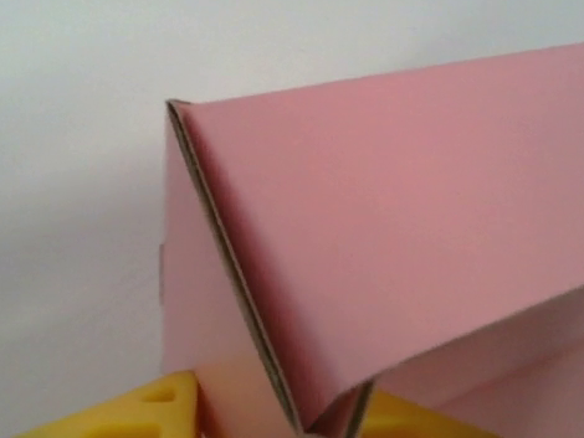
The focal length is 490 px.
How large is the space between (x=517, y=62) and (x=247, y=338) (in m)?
0.077

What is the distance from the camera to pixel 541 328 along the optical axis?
0.175 meters

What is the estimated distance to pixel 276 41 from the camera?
233 millimetres

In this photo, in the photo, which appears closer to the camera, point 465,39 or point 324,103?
point 324,103

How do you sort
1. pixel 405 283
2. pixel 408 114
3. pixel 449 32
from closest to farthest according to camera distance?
1. pixel 405 283
2. pixel 408 114
3. pixel 449 32

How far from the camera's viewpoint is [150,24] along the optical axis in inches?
8.60

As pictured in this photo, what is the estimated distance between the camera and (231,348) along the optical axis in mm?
66

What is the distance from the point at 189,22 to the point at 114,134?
0.255ft

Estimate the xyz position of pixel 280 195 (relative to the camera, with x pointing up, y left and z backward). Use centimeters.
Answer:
(0.3, 0.2, -6.6)

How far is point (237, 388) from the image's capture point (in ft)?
0.217

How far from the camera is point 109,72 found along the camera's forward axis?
19.6 centimetres

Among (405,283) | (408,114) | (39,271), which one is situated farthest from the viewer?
(39,271)

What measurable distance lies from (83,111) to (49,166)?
2.9cm

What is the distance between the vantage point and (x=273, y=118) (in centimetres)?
7.5

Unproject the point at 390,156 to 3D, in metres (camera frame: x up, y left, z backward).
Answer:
(0.009, -0.015, -0.074)

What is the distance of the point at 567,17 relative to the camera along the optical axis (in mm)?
313

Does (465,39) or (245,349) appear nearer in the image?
(245,349)

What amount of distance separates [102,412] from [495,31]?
0.954 feet

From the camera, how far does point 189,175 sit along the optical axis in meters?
0.069

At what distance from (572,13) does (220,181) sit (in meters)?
0.336

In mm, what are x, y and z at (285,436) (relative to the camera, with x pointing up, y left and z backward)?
(-25, 1, -56)

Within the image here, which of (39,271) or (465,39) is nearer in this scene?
(39,271)

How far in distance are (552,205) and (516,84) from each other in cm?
2.9
